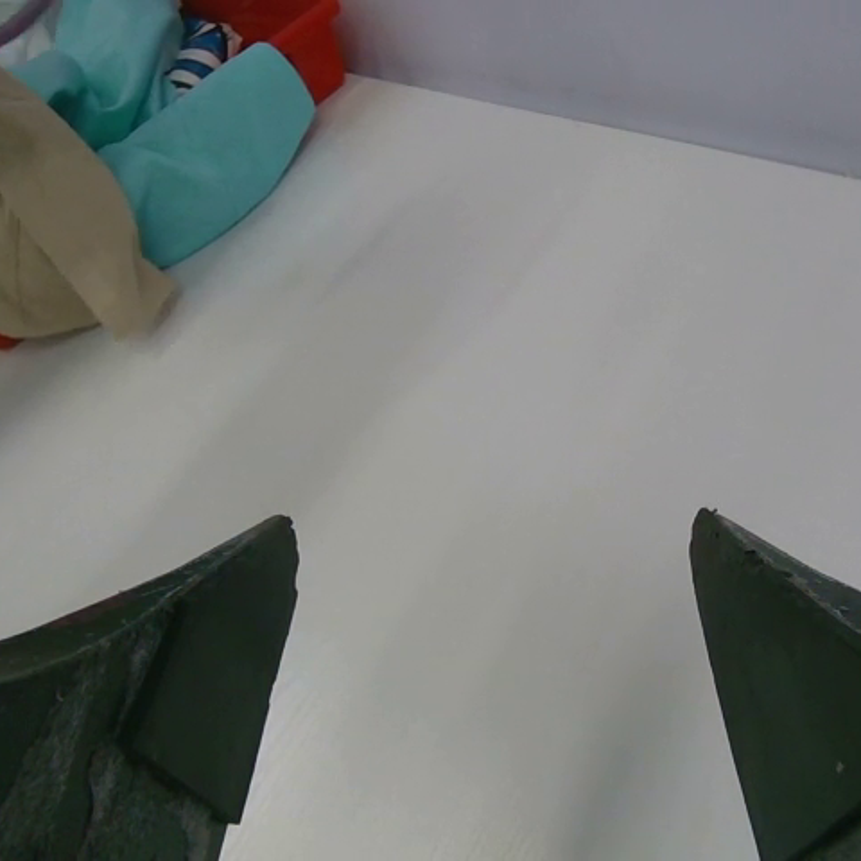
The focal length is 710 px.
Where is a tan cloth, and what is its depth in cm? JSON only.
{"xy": [42, 259], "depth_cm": 48.7}
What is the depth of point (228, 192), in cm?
57.7
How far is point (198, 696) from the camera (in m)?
0.099
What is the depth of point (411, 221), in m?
0.554
